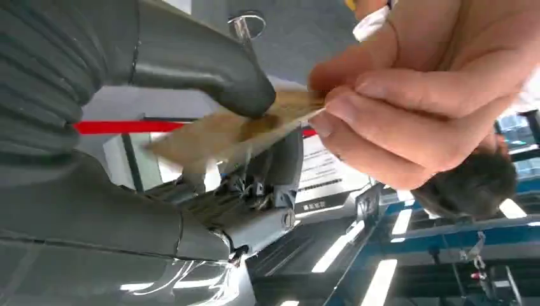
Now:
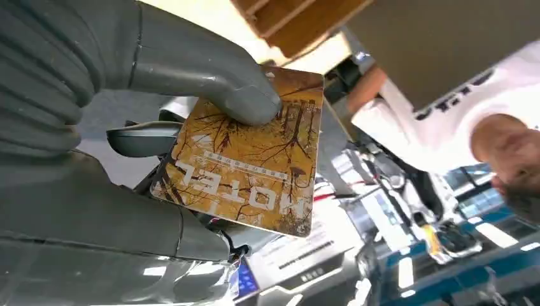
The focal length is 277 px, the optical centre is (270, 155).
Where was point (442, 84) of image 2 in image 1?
out of view
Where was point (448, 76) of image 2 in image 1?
out of view
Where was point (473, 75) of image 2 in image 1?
out of view
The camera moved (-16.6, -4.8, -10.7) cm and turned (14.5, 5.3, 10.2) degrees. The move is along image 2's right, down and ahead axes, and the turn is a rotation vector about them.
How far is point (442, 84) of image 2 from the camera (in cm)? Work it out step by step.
Match in image 1: out of view, so can't triangulate
Depth by eye ≈ 32.6 cm
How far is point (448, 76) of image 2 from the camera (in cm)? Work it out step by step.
Match in image 1: out of view, so can't triangulate
Depth by eye ≈ 32.5 cm
